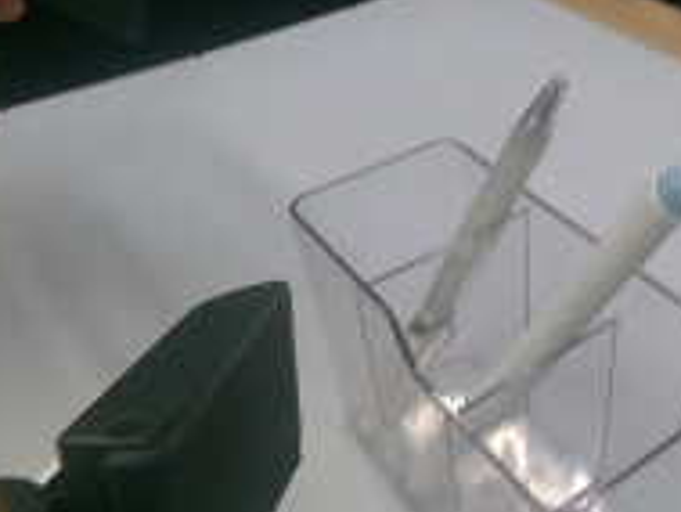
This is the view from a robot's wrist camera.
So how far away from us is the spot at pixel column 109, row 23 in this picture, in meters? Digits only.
0.325
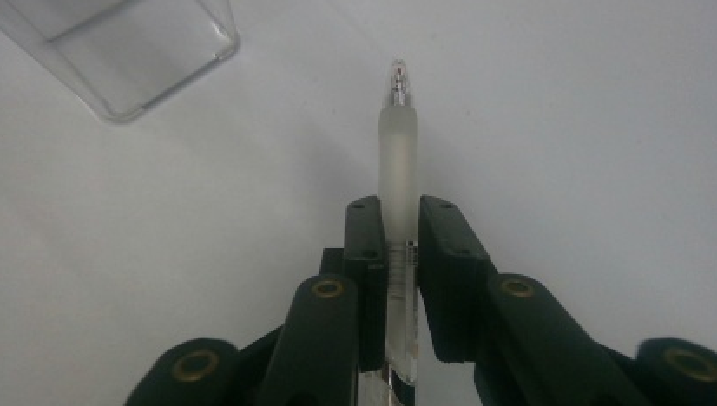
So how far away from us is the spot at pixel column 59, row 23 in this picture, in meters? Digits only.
0.144
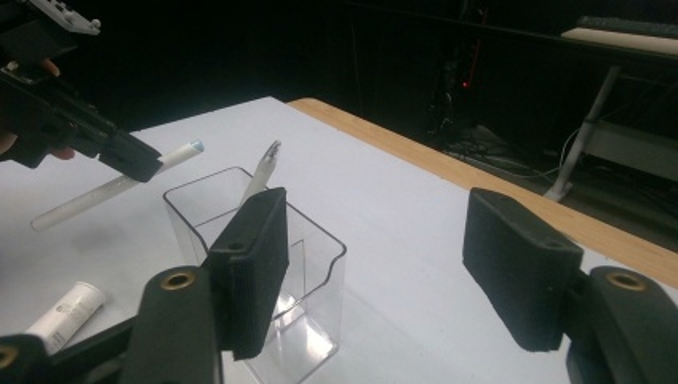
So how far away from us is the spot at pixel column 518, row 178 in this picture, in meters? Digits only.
1.854
